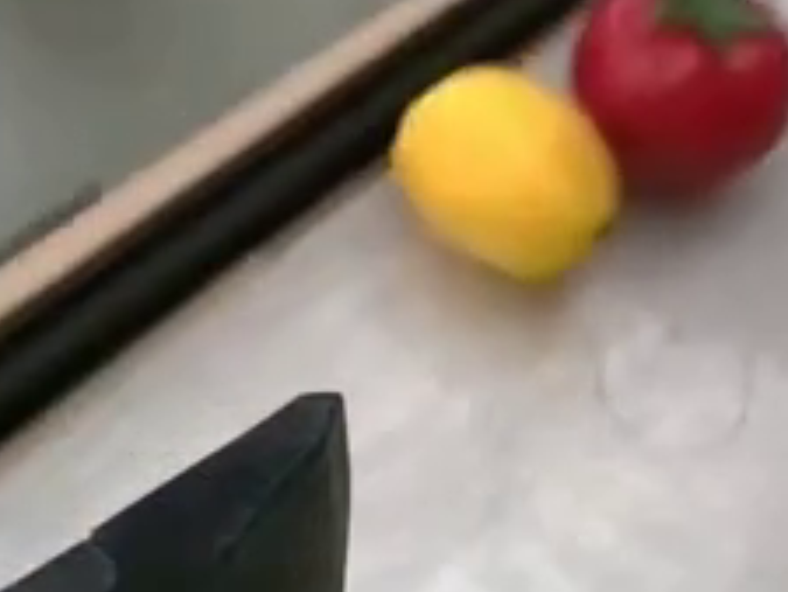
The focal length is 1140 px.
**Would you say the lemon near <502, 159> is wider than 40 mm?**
yes

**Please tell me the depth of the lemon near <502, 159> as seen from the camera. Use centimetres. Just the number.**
30.5

